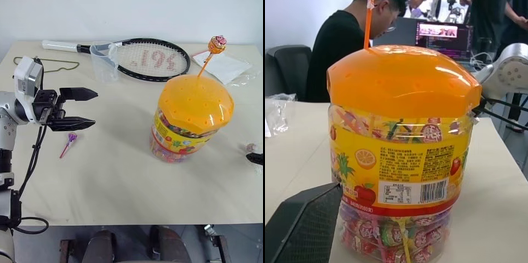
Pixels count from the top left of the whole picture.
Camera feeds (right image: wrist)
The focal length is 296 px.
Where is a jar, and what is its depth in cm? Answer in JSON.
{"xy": [405, 144], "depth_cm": 19.9}
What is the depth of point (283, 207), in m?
0.072
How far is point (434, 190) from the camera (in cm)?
22.6
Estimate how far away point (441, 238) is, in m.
0.280
